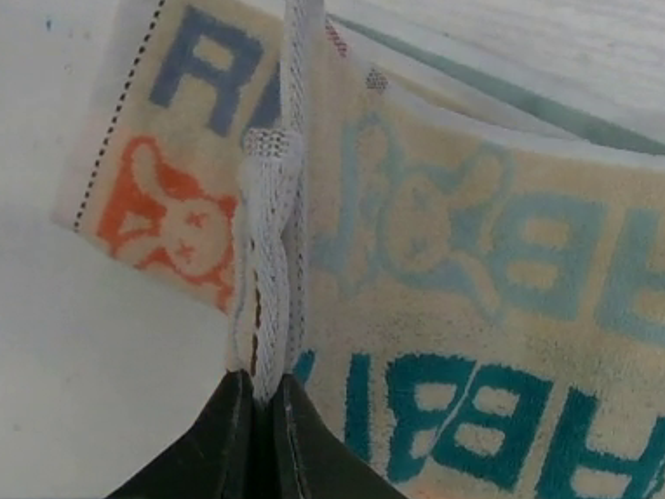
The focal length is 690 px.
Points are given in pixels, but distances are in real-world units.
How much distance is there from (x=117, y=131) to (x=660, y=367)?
229 millimetres

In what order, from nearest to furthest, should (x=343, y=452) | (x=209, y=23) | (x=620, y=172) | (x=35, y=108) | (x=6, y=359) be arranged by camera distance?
1. (x=343, y=452)
2. (x=620, y=172)
3. (x=209, y=23)
4. (x=35, y=108)
5. (x=6, y=359)

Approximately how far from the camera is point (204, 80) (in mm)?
270

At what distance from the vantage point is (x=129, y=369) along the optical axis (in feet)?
1.04

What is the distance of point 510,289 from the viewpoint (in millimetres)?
250

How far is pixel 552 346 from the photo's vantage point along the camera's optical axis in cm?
25.2

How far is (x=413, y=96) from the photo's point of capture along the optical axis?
0.822 ft

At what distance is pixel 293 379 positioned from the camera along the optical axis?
132 mm

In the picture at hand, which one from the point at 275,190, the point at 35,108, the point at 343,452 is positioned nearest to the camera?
the point at 343,452

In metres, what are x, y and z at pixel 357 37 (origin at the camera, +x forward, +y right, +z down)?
(0.258, 0.009, -0.077)

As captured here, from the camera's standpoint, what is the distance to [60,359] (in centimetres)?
32.2

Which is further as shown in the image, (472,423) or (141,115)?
(141,115)

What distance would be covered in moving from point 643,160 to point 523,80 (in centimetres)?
4.9

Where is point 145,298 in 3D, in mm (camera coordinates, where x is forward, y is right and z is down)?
(304, -85, 22)

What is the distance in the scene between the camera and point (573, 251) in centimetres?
24.7

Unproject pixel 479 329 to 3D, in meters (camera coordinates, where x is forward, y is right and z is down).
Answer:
(0.250, 0.052, 0.029)

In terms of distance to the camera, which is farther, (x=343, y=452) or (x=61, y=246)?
(x=61, y=246)

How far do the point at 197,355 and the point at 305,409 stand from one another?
0.661ft

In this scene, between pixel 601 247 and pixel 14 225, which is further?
pixel 14 225

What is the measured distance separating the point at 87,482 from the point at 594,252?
266 mm

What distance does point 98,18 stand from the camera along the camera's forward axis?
0.27 metres

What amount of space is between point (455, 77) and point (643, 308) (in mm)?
106

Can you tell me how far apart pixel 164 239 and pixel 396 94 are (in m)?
0.11
